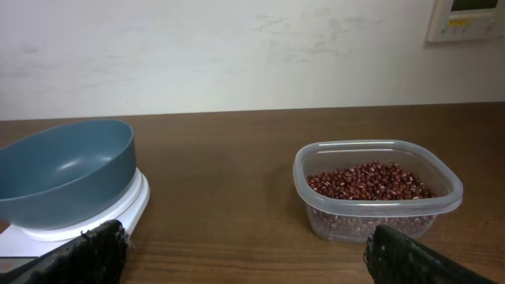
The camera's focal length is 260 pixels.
How far forward, along the gripper's axis, is the scale located at 27,244 from the tips of the jaws (centimetres)? Digits only.
13.5
How far forward, along the gripper's axis, is the bowl located at 67,166 from the tips of the jaws (centimetres)? Digits only.
24.2
The bowl located at 67,166, relative to the gripper: left side or right side?
left
Horizontal alignment with the scale located at 27,244 requires moving which way, left or right?
left
